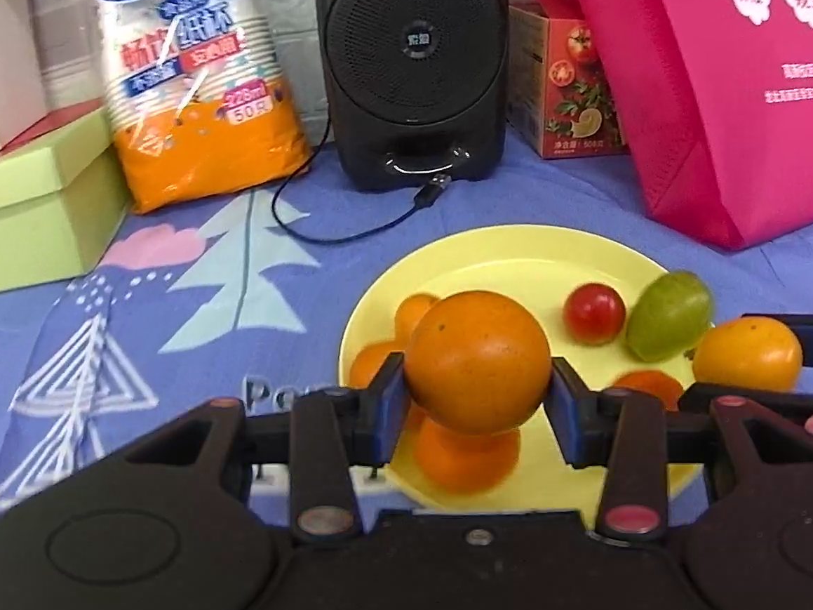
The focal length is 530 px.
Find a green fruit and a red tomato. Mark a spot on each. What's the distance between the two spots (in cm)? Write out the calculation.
Green fruit: at (668, 315), depth ≈ 23.7 cm
Red tomato: at (595, 312), depth ≈ 25.0 cm
Difference in the image plane ≈ 3.4 cm
Depth difference = 25.0 - 23.7 = 1.3 cm
Total distance = sqrt(difference in the image plane^2 + depth difference^2) = sqrt(3.4^2 + 1.3^2) = 3.6 cm
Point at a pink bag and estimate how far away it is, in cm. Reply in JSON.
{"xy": [724, 10], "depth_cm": 30.3}
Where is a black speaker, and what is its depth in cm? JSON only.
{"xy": [412, 24], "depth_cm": 31.4}
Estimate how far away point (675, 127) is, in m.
0.301
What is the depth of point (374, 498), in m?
0.191
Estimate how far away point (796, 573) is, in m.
0.044
